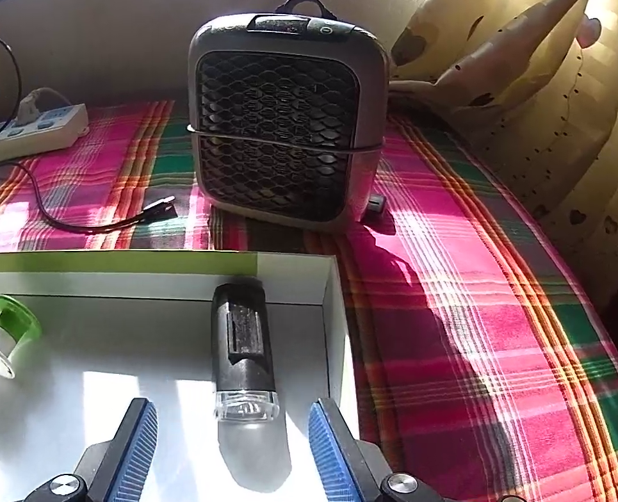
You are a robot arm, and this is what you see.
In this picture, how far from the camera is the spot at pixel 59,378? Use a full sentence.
The distance between the lens and the spot at pixel 59,378 is 15.4 cm.

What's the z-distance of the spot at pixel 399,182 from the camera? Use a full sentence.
The camera sees the spot at pixel 399,182 at a depth of 33.2 cm.

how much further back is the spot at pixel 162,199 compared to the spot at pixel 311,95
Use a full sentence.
How much farther the spot at pixel 162,199 is than the spot at pixel 311,95 from the camera: 6.4 cm.

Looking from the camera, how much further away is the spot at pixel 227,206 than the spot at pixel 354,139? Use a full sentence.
Relative to the spot at pixel 354,139, the spot at pixel 227,206 is further back by 4.5 cm.

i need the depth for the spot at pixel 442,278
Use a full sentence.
The distance between the camera and the spot at pixel 442,278 comes out to 24.1 cm.

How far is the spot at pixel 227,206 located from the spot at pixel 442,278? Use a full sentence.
From the spot at pixel 227,206 to the spot at pixel 442,278 it is 14.5 cm.

